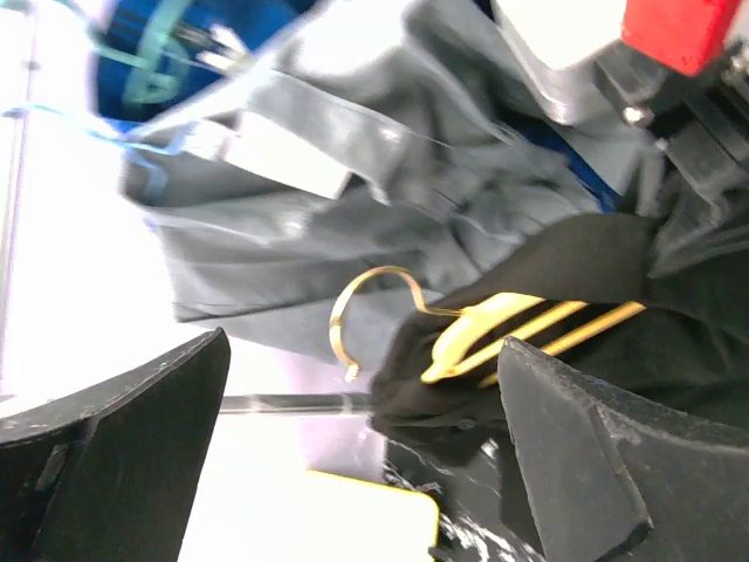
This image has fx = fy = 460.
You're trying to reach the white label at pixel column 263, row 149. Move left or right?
left

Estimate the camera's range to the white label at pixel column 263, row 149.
~34.4 cm

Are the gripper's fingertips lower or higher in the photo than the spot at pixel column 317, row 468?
higher

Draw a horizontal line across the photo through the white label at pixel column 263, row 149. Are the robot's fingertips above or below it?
below

